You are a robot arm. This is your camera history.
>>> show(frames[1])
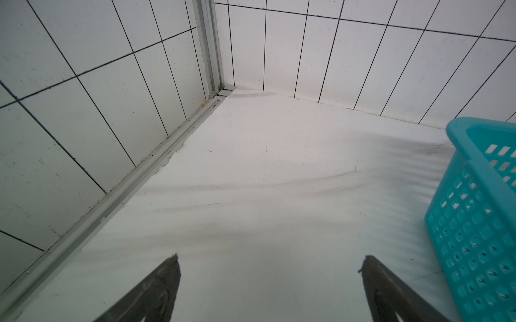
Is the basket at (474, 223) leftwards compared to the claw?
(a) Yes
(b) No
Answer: (b) No
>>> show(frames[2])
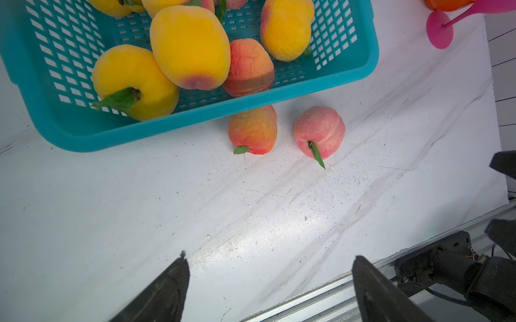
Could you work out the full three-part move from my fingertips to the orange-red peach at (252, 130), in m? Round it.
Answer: 0.01 meters to the left, 0.02 meters up, 0.15 meters forward
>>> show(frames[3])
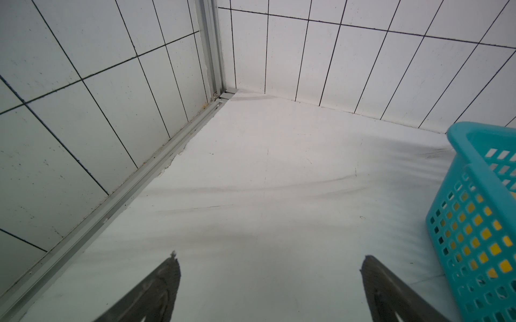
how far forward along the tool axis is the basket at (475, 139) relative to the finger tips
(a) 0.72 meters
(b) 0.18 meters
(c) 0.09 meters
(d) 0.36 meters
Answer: (c) 0.09 meters
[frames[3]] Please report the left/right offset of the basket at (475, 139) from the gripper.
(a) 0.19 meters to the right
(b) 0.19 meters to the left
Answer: (a) 0.19 meters to the right
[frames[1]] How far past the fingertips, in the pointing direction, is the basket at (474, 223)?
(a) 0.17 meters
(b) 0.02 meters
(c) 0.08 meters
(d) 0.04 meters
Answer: (d) 0.04 meters
